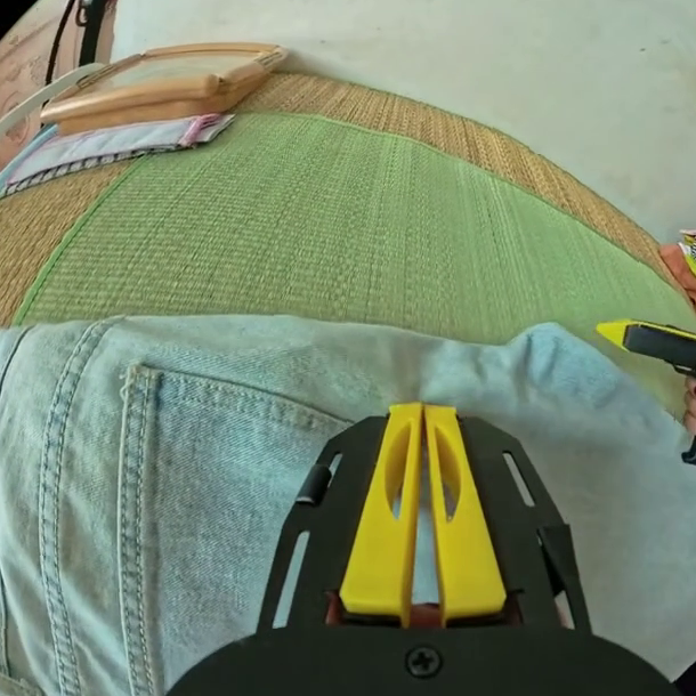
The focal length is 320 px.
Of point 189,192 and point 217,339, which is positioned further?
point 189,192

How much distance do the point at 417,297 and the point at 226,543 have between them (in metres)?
0.325

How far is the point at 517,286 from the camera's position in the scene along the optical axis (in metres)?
0.457

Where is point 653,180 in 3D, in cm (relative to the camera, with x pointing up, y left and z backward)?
(73.1, -106.5, -77.9)

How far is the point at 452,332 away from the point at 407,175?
13.70 inches

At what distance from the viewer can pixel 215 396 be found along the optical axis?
0.657ft

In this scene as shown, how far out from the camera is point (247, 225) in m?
0.398

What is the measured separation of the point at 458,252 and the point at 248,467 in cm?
41.1

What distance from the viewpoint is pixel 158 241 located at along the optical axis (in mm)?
360

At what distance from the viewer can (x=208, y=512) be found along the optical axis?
0.180 metres

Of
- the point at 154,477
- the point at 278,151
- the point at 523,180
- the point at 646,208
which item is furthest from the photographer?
the point at 646,208

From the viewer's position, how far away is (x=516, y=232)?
546 mm

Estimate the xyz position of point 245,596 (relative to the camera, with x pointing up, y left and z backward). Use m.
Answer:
(-0.151, 0.076, -0.164)

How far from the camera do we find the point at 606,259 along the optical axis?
0.630 meters

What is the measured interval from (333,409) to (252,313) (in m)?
0.156

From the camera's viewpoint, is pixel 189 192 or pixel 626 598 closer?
pixel 626 598

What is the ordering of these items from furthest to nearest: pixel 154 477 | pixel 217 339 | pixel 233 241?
pixel 233 241 > pixel 217 339 > pixel 154 477

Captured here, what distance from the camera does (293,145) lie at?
0.532 meters

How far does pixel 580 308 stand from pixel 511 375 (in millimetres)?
326

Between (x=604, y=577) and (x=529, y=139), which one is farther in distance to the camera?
(x=529, y=139)

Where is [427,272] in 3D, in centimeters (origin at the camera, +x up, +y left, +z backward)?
(10.3, -10.1, -41.9)

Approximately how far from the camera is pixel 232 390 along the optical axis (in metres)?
0.204

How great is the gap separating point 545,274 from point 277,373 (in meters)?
0.506
